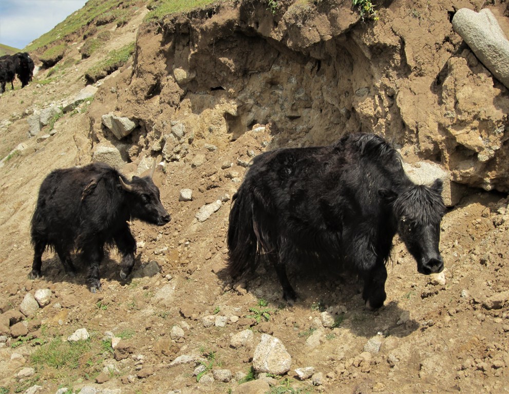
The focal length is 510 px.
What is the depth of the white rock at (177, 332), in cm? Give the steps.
Endpoints: (170, 332), (184, 332)
Real span ≈ 17.2 cm
Span in the image = 184 - 170 = 14 px
Depth = focal length × real span / span in the image = 510 × 17.2 / 14 = 626.6 cm
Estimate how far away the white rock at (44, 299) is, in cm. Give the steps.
Endpoints: (42, 288), (42, 307)
Real span ≈ 27.7 cm
Span in the image = 307 - 288 = 19 px
Depth = focal length × real span / span in the image = 510 × 27.7 / 19 = 743.5 cm
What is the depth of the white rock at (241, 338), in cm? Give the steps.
Endpoints: (229, 344), (253, 334)
Real span ≈ 28.4 cm
Span in the image = √((253 - 229)² + (344 - 334)²) = 26 px
Depth = focal length × real span / span in the image = 510 × 28.4 / 26 = 557.1 cm
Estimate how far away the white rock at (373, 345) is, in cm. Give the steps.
Endpoints: (378, 335), (371, 353)
Real span ≈ 19.5 cm
Span in the image = √((378 - 371)² + (353 - 335)²) = 19 px
Depth = focal length × real span / span in the image = 510 × 19.5 / 19 = 523.4 cm
